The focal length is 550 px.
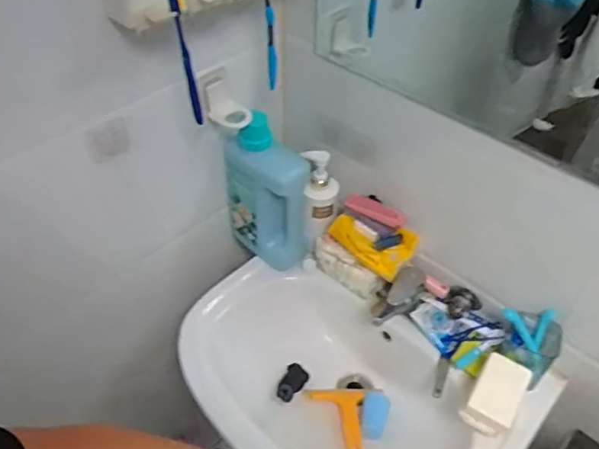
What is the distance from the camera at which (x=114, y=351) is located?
1065 mm

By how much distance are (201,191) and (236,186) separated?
7.1 cm

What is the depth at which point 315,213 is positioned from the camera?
1.02 metres

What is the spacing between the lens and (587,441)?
764 millimetres

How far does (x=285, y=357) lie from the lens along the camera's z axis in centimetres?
102.0

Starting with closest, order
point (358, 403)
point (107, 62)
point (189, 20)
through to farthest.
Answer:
point (189, 20) < point (107, 62) < point (358, 403)

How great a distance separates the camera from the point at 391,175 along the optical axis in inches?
37.53

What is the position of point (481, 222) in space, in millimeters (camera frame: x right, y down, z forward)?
(301, -2, 907)

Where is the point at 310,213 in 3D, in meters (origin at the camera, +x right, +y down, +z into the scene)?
(0.020, -0.021, 1.018)

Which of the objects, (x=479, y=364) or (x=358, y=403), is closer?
(x=479, y=364)

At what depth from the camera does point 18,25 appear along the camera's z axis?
0.76 meters

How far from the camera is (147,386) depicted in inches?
43.76

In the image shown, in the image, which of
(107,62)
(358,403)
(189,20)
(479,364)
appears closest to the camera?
(189,20)

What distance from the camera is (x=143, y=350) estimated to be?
3.571 ft

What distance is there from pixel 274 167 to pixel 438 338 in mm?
407

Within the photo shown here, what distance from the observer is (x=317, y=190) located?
0.99 meters

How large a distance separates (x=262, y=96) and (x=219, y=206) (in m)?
0.23

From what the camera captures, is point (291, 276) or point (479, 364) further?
point (291, 276)

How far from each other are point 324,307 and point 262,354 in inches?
5.71

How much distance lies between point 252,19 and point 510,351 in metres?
0.65

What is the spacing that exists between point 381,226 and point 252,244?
0.26m

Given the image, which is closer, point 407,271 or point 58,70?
point 58,70

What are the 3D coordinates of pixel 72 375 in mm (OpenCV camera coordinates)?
(-433, 289, 1046)
